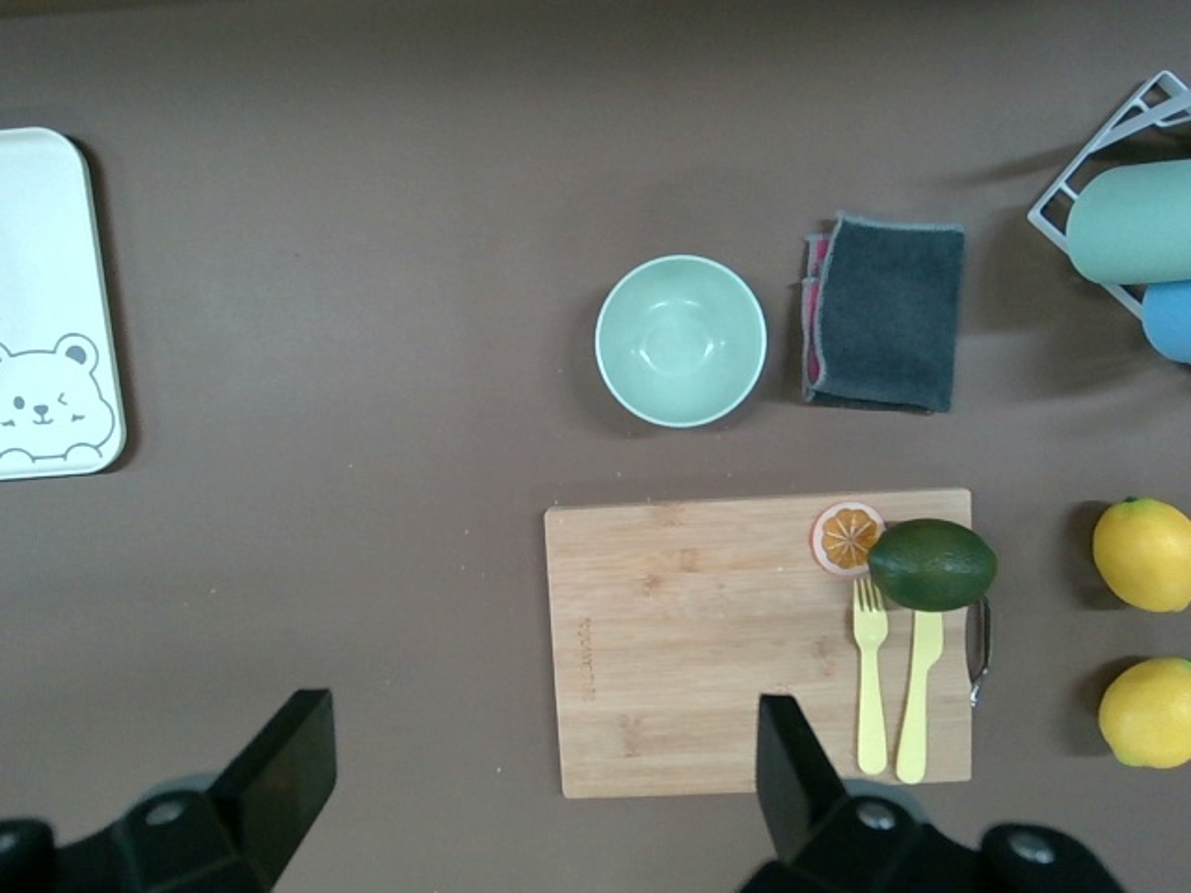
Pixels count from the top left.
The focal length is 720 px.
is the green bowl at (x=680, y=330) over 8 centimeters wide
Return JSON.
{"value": true}

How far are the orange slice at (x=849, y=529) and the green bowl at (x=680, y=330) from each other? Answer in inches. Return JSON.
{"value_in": 7.8}

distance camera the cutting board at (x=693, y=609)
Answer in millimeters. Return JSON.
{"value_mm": 562}

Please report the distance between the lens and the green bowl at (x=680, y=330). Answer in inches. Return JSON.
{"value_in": 21.4}

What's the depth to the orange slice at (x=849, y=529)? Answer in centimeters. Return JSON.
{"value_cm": 54.8}

